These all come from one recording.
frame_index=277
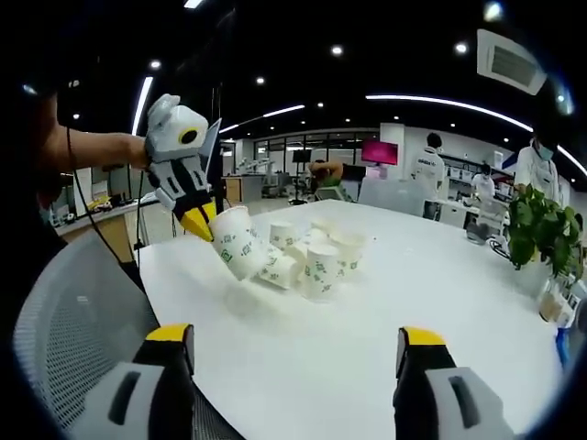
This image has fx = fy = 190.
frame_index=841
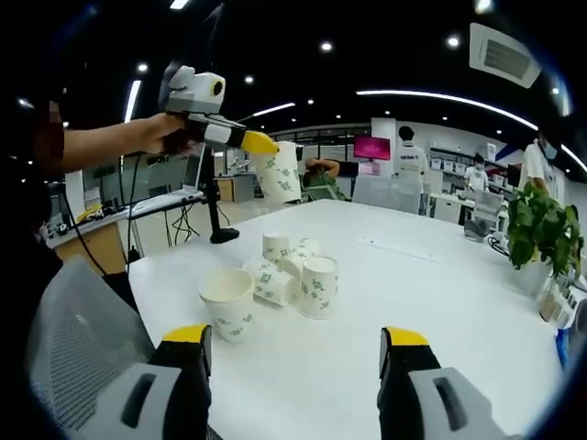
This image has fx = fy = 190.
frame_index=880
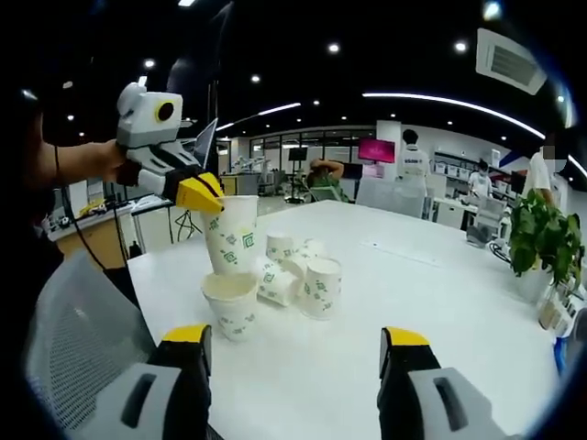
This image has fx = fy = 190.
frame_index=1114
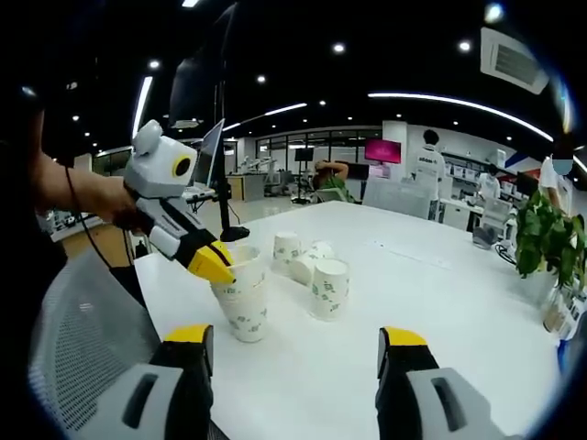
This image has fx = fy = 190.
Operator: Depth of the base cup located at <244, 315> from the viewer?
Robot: 21.2 cm
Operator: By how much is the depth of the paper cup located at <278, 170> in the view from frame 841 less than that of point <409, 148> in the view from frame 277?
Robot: 384.2 cm
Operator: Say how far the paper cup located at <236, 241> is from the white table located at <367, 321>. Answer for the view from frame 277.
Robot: 22.1 cm
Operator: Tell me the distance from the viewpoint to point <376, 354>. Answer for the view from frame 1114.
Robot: 21.3 cm
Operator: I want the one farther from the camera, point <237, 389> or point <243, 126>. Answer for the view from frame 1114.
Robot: point <243, 126>
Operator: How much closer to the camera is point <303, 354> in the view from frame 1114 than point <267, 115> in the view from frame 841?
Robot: 466.6 cm
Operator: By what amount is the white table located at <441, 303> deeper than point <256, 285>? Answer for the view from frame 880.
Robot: 6.6 cm
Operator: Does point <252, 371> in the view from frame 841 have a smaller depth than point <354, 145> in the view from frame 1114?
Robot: yes
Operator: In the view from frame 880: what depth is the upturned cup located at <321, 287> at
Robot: 27.2 cm
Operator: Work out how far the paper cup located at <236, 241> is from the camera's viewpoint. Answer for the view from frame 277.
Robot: 22.9 cm
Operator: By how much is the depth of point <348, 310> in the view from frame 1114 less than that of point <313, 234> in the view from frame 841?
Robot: 34.7 cm
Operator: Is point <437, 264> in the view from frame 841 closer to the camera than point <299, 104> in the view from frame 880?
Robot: yes
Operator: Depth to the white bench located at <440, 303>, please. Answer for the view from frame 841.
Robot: 28.4 cm
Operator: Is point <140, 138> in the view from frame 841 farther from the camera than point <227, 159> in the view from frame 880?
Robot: no
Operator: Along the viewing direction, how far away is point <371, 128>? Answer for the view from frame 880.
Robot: 463.5 cm
